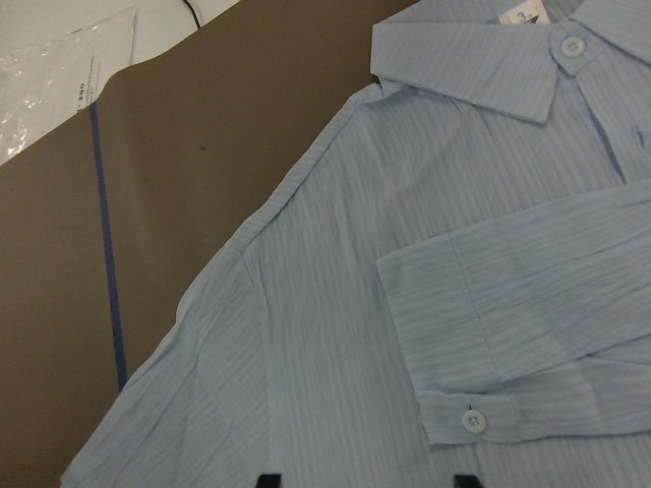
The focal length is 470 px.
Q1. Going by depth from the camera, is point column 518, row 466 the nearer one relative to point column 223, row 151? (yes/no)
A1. yes

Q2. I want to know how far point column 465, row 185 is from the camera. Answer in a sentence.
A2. The estimated depth of point column 465, row 185 from the camera is 11.3 in.

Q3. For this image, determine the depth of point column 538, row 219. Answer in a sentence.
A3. The depth of point column 538, row 219 is 10.4 in.

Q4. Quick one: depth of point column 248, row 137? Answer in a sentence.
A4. The camera is separated from point column 248, row 137 by 14.6 in.

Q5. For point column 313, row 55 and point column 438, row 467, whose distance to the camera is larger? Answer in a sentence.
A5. Comparing point column 438, row 467 and point column 313, row 55, the more distant object is point column 313, row 55.

